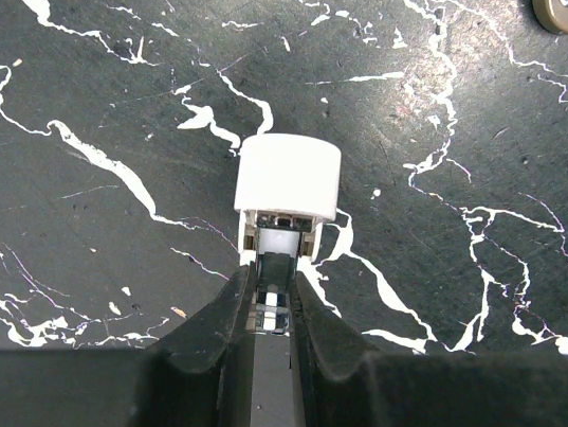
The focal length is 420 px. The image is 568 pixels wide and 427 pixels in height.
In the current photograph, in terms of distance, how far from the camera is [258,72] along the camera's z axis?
140mm

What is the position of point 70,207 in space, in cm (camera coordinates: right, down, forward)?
(-8.4, -0.2, 16.1)

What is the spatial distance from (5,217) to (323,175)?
0.466 ft

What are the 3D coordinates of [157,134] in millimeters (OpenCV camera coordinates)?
(-45, -28, 149)

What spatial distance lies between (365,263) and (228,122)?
7.7 cm

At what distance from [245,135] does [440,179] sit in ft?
0.24

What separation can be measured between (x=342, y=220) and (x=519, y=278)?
0.257 ft

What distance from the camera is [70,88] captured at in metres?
0.14

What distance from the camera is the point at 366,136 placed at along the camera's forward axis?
14.7cm

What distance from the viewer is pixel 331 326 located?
91 mm

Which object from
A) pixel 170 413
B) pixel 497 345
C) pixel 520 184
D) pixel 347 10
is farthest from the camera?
pixel 497 345

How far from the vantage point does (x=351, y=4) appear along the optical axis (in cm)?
13.1

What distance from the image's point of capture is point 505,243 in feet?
0.54

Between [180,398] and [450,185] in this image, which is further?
[450,185]

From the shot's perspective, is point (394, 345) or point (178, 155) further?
point (394, 345)

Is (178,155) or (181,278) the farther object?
(181,278)

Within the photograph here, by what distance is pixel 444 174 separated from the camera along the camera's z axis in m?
0.15

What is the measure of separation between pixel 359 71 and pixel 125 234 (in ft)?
0.35

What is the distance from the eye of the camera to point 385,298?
6.88 inches

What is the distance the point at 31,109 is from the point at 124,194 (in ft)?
0.14

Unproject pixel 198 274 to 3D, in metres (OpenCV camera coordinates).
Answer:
(-0.036, 0.026, 0.172)

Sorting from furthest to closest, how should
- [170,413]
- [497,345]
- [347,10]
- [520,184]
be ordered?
[497,345]
[520,184]
[347,10]
[170,413]

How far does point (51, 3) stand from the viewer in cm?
13.2
